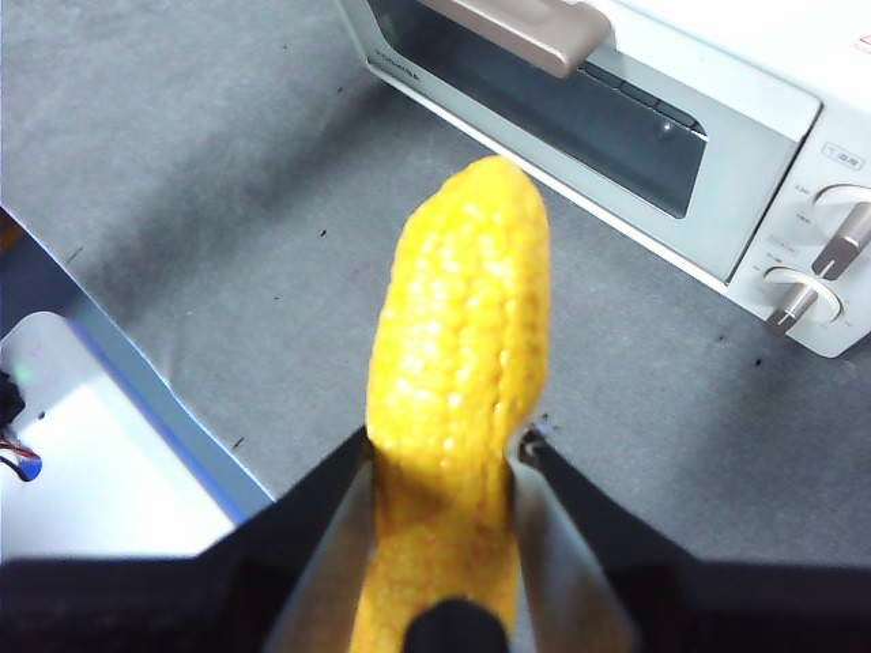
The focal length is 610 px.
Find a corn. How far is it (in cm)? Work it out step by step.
Location: (457, 367)
Endpoints: (368, 400), (530, 411)
Span in pixels = sqrt((530 - 368)**2 + (411 - 400)**2) = 162 px
Physical span ~ 3.1 cm
Distance from the camera = focal length * physical span / span in pixels = 610 * 3.1 / 162 = 11.7 cm
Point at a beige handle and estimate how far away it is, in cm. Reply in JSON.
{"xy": [554, 34], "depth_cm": 22.6}
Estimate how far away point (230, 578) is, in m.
0.06
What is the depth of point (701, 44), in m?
0.21
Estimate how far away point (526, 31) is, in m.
0.23
